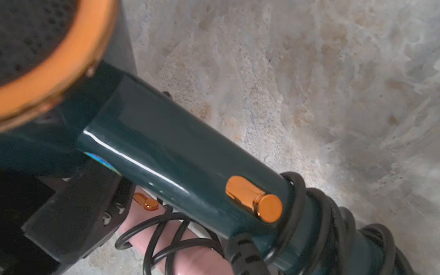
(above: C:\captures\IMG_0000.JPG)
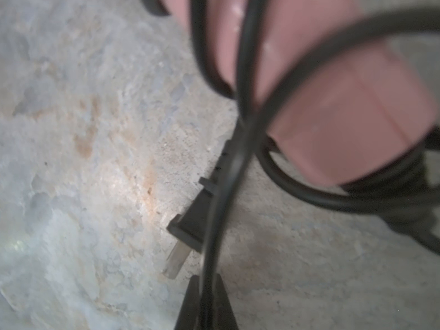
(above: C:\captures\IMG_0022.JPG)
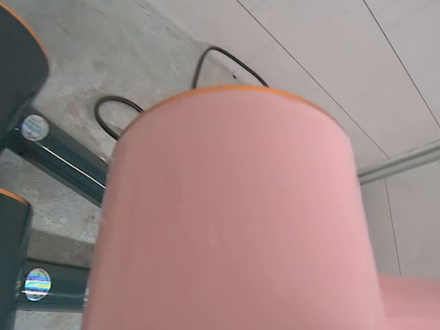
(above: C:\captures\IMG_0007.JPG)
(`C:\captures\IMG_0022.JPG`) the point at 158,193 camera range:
9.6 cm
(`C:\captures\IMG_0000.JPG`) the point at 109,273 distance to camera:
34.1 cm
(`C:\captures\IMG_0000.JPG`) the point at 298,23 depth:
17.1 cm
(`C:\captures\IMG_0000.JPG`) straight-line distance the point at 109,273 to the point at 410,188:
33.4 cm
